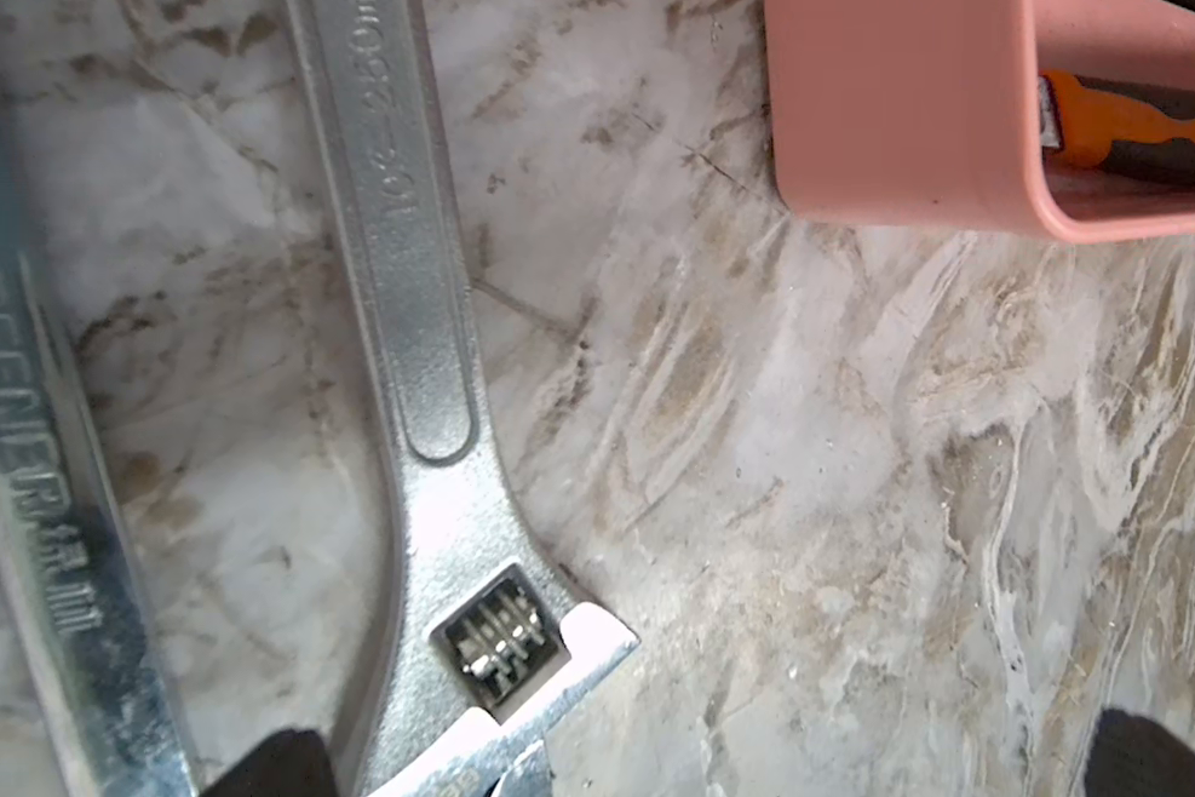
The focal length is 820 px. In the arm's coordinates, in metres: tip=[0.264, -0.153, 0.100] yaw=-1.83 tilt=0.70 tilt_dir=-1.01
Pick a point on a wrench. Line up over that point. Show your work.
Wrench: at (497, 644)
Spot straight below the gripper: (522, 579)
Error right in the picture ≈ -0.005 m
Error up in the picture ≈ -0.012 m
Picture right, in the arm's axes = (cos(yaw), sin(yaw)) = (cos(-1.83), sin(-1.83)) = (-0.256, -0.967)
Picture up, in the arm's axes = (-sin(yaw), cos(yaw)) = (0.967, -0.256)
Move = error right × picture right + error up × picture up = -0.005 × (-0.256, -0.967) + (-0.012) × (0.967, -0.256) = (-0.010, 0.008) m
Goal = tip + move = (0.264, -0.153) + (-0.010, 0.008) = (0.254, -0.145) m
Length of the move = √((-0.010)² + 0.008²) = 0.013 m
Lined up before moving (within 0.02 m)? 0.013 < 0.02, so yes
